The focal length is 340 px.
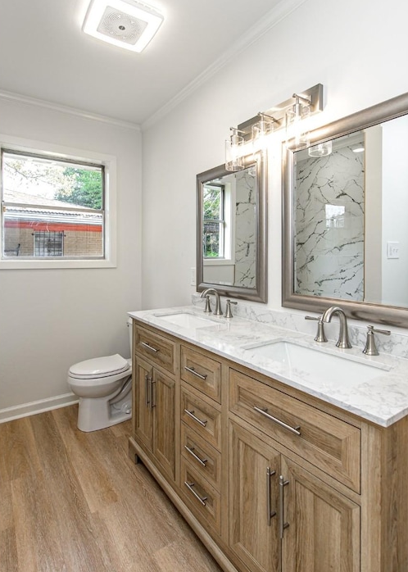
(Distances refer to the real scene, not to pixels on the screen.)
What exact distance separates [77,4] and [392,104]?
1645mm

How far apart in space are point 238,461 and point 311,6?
2076mm

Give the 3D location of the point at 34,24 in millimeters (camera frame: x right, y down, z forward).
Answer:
(-956, -1471, 1989)

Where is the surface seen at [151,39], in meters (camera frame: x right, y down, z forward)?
(-0.31, -1.45, 2.08)

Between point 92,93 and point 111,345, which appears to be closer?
point 92,93

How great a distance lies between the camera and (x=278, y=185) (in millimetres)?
1870

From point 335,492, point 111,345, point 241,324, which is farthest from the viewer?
point 111,345

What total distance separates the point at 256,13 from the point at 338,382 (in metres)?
1.93

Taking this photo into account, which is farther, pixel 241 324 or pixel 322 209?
pixel 241 324

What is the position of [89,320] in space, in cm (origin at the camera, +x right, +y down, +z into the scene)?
(-107, 32, 322)

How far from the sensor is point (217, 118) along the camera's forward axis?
7.68ft

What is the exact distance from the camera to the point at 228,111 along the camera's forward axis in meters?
2.23

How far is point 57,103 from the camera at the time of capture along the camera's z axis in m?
2.95

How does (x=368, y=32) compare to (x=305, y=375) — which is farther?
(x=368, y=32)

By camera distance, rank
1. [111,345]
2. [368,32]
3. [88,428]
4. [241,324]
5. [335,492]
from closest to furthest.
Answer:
[335,492] → [368,32] → [241,324] → [88,428] → [111,345]

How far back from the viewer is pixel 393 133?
4.45ft

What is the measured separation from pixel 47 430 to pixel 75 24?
8.98 feet

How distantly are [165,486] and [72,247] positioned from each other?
2221 mm

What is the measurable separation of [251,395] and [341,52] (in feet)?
4.98

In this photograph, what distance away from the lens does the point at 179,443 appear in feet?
5.62

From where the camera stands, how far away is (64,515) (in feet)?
5.77

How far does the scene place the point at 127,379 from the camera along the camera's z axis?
114 inches

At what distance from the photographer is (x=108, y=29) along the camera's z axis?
1954mm
